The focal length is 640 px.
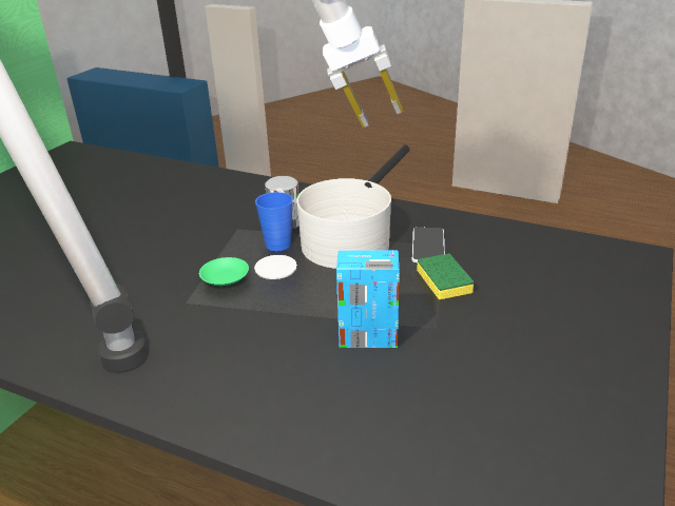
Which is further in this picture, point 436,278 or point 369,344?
point 436,278

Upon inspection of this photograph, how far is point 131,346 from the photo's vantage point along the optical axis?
1.081 m

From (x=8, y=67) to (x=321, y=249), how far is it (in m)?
1.097

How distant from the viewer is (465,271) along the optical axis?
4.286ft

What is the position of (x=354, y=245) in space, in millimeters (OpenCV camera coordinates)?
(36, -16, 1300)

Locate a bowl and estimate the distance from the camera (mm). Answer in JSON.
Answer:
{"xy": [224, 271], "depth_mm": 1327}

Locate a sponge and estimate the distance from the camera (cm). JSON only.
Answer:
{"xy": [445, 276], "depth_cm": 124.2}

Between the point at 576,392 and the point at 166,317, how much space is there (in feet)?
2.414

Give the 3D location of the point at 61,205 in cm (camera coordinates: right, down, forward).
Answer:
(-39.4, -6.9, 91.8)

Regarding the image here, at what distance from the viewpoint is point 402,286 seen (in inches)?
49.91

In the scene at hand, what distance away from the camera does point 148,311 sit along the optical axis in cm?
122.3

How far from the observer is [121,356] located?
1061 millimetres

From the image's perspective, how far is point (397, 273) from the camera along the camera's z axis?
1.026m

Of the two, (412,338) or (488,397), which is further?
(412,338)

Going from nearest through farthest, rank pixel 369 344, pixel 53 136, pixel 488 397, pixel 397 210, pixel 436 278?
1. pixel 488 397
2. pixel 369 344
3. pixel 436 278
4. pixel 397 210
5. pixel 53 136

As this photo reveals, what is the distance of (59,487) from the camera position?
1.808 m

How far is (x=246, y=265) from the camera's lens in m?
1.317

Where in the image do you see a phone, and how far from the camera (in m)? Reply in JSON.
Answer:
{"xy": [427, 242], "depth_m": 1.392}

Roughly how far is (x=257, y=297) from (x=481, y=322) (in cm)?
43.0

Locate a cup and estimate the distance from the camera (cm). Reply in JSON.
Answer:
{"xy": [275, 219], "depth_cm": 134.7}

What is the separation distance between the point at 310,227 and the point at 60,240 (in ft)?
1.657
